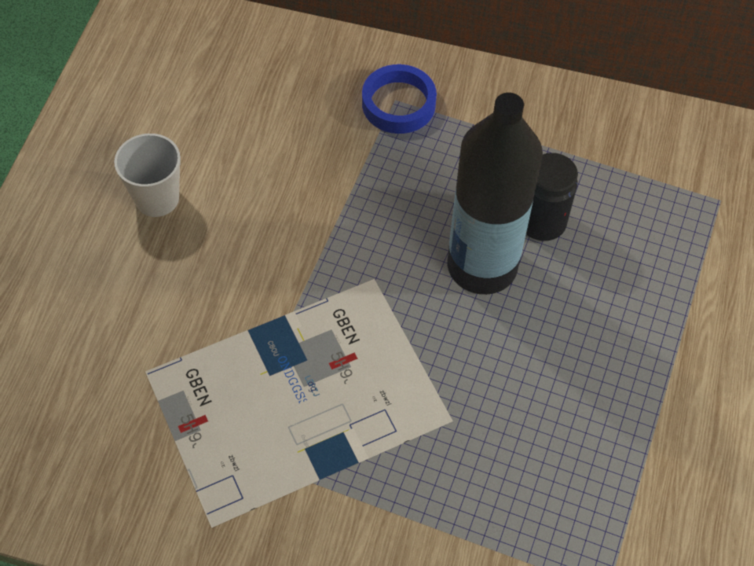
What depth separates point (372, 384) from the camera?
142.1cm

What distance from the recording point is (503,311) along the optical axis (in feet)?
4.83

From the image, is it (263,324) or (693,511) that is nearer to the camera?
(693,511)

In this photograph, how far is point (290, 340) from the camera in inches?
57.04

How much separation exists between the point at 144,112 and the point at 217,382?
417mm

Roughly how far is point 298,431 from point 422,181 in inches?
14.95

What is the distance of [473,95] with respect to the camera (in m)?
1.64

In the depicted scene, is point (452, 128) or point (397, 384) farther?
point (452, 128)

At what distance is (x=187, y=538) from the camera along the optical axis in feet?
4.34

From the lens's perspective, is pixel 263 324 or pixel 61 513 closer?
pixel 61 513

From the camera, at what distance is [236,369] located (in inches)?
56.23

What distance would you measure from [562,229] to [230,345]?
433 millimetres

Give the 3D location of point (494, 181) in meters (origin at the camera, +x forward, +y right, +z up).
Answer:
(1.285, 0.124, 0.106)

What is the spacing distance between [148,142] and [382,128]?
30.8cm

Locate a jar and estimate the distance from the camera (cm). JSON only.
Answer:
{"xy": [552, 197], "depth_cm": 144.4}

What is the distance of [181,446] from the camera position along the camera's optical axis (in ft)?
4.52

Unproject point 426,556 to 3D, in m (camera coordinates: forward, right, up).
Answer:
(1.318, 0.053, -0.295)

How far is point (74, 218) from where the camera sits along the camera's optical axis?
5.032 ft
